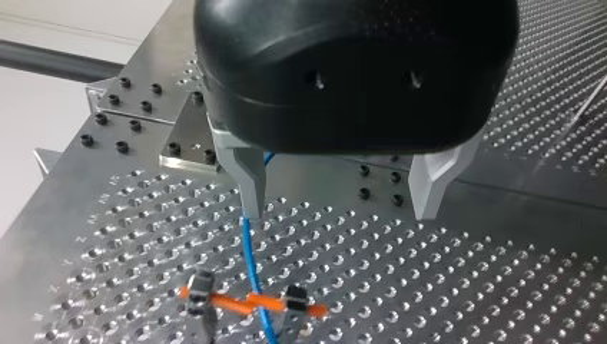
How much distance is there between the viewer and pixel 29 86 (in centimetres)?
149.8

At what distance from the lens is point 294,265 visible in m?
0.33

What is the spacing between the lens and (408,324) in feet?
1.00

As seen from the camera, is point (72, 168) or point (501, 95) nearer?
point (72, 168)

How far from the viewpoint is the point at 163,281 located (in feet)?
0.97

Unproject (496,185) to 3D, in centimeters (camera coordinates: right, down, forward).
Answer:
(18.5, 0.0, 43.0)

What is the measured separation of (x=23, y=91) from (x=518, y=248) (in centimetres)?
163.5

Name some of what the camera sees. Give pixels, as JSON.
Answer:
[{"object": "clip", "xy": [246, 301]}]

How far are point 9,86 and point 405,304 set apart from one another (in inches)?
64.92

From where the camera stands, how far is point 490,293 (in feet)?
1.11

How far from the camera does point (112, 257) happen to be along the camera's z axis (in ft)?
0.98

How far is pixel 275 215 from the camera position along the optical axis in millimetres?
352

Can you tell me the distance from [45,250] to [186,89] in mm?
215

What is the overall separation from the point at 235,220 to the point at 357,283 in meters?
0.11

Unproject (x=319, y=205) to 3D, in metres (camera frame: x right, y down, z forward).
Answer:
(0.010, 0.017, 0.369)

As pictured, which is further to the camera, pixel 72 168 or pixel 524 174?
pixel 524 174

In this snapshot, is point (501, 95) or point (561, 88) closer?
point (501, 95)

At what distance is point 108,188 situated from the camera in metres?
0.34
